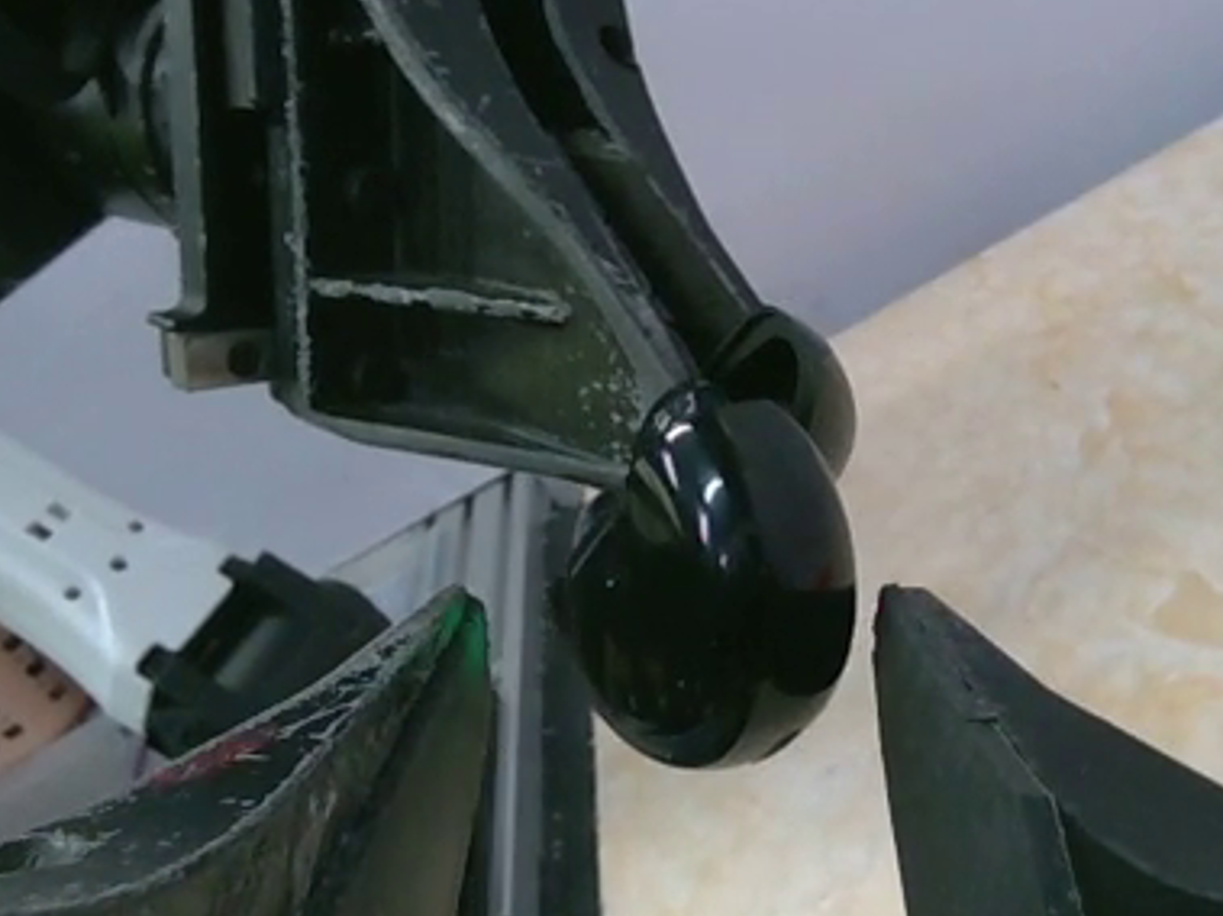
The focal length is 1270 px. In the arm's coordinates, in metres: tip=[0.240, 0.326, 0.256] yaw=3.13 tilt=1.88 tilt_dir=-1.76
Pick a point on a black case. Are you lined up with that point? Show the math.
Black case: at (717, 572)
Spot straight below the gripper: (690, 614)
Gap right in the picture ≈ 0.008 m
Gap up in the picture ≈ -0.012 m, after correcting for the viewing angle (in raw pixels, the point is above the landing spot)
Picture right, in the arm's axes = (cos(yaw), sin(yaw)) = (cos(3.13), sin(3.13)) = (-1.000, 0.012)
Picture up, in the arm's axes = (-sin(yaw), cos(yaw)) = (-0.012, -1.000)
Move = gap right * picture right + gap up * picture up = 0.008 * (-1.000, 0.012) + (-0.012) * (-0.012, -1.000) = (-0.008, 0.012) m
New position = tip + move = (0.240, 0.326) + (-0.008, 0.012) = (0.232, 0.338) m
Length of the move = sqrt((-0.008)^2 + 0.012^2) = 0.014 m
Lined up (within 0.02 m)? 0.014 < 0.02, so yes
